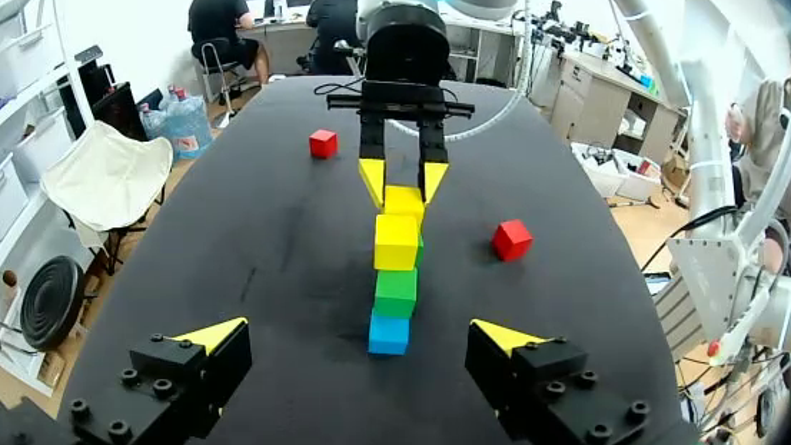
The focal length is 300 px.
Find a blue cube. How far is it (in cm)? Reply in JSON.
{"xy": [389, 332], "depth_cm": 21.9}
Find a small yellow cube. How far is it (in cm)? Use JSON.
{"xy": [402, 199], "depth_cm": 24.3}
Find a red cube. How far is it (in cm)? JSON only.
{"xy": [512, 239], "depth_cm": 28.5}
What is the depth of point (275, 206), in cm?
37.1
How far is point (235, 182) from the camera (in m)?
0.411
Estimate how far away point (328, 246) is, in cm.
32.4
